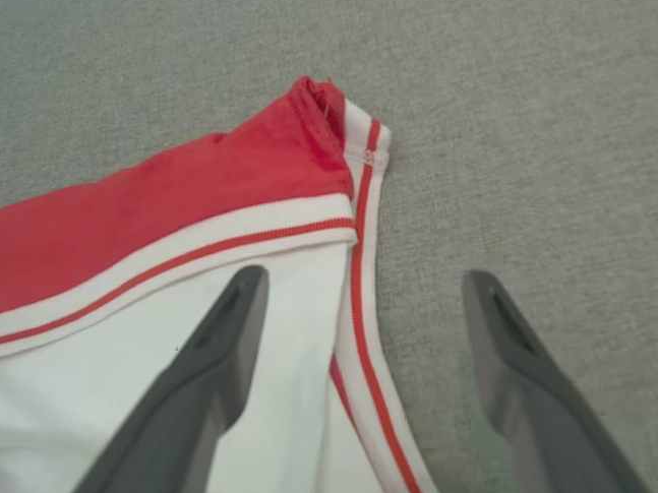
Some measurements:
(1) How far away from the viewer does the spot at pixel (532, 95) sit? Give it in centimeters.
Solution: 17.6
(2) Is the spot at pixel (73, 212) in front of the spot at pixel (379, 384), as seen from the camera? Reply YES or NO.
Solution: NO
(3) i need the depth for the spot at pixel (280, 79)
Give it in centimeters.
Solution: 21.3
(4) Out of the spot at pixel (104, 130) and the spot at pixel (139, 442), which one is the farther away?
Solution: spot at pixel (104, 130)
(5) From this vantage point, how far off is the spot at pixel (474, 26)? Give it in centimeters.
Solution: 19.7
